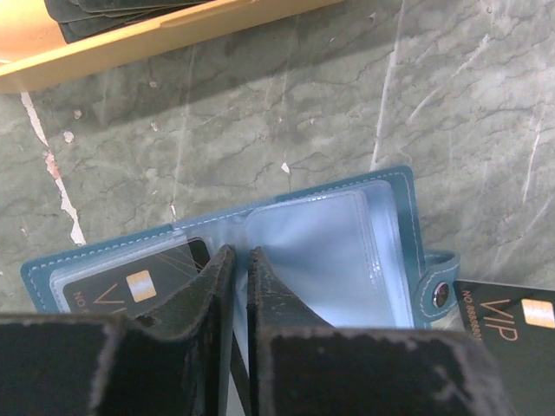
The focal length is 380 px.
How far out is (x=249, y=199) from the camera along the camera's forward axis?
150 mm

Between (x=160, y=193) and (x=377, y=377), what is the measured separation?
125mm

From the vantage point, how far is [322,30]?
0.141 metres

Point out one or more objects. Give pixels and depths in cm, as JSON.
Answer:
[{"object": "credit card", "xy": [551, 334], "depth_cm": 13.1}, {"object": "card holder", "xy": [402, 199], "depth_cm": 16.2}]

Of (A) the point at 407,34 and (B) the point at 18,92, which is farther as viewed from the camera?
(A) the point at 407,34

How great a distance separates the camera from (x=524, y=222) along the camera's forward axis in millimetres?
180

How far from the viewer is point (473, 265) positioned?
0.588ft

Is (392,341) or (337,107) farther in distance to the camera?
(337,107)

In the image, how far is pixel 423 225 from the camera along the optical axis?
0.169 meters

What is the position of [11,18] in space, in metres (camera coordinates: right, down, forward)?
(-0.087, -0.062, 0.117)

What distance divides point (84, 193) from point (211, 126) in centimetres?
5.4

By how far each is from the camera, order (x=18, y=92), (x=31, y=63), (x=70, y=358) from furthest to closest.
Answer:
(x=18, y=92), (x=31, y=63), (x=70, y=358)

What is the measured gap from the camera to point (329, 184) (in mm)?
156

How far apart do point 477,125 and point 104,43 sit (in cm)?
14.7

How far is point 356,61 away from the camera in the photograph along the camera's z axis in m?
0.146

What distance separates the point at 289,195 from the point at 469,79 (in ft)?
0.290

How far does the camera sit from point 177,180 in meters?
0.143

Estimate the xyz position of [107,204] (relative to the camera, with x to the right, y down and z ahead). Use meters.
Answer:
(-0.065, -0.001, 0.139)
